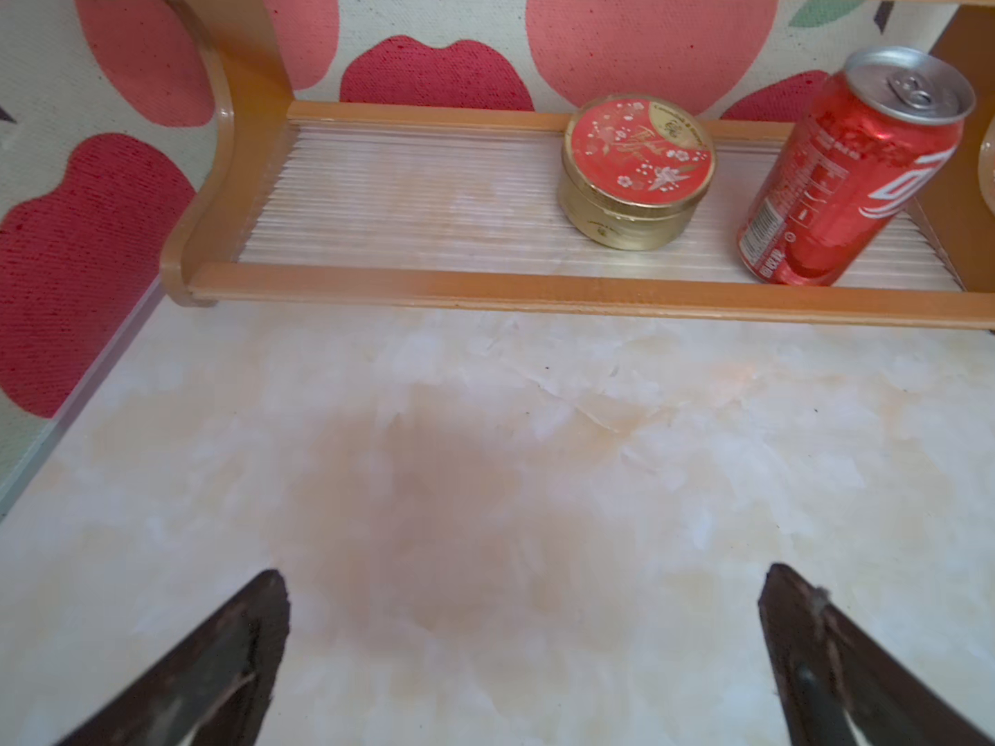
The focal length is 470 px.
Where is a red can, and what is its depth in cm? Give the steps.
Location: (878, 133)
Opposite edges: (800, 121), (898, 211)
Span in the image = sqrt((898 - 800)**2 + (211 - 121)**2) = 133 px
Real span ~ 6.2 cm
Depth = focal length * real span / span in the image = 470 * 6.2 / 133 = 21.9 cm
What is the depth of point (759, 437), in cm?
23.5
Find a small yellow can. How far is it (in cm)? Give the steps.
Location: (638, 151)
Opposite edges: (605, 244), (659, 99)
Span in the image = sqrt((659 - 605)**2 + (244 - 99)**2) = 155 px
Real span ~ 10.5 cm
Depth = focal length * real span / span in the image = 470 * 10.5 / 155 = 31.8 cm
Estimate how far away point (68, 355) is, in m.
0.286
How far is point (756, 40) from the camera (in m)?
0.366
